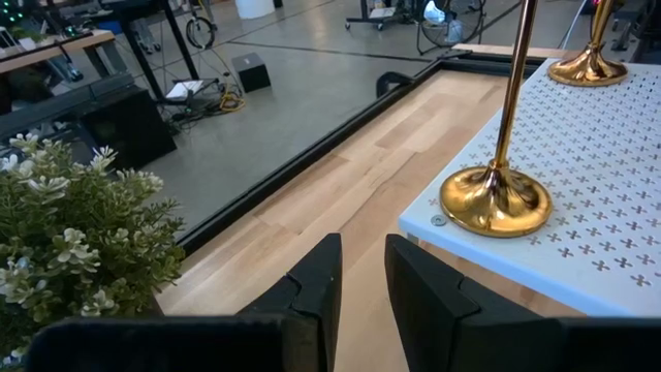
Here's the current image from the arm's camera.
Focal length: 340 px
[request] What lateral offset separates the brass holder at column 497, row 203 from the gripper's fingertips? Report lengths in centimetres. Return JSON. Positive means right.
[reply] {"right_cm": 9.0}
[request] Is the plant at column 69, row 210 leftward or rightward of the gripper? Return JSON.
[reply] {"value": "left"}
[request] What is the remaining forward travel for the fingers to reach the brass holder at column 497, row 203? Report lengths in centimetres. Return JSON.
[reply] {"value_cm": 9.4}
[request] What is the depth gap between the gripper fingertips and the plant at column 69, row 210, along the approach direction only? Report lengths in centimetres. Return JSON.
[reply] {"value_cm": 12.5}
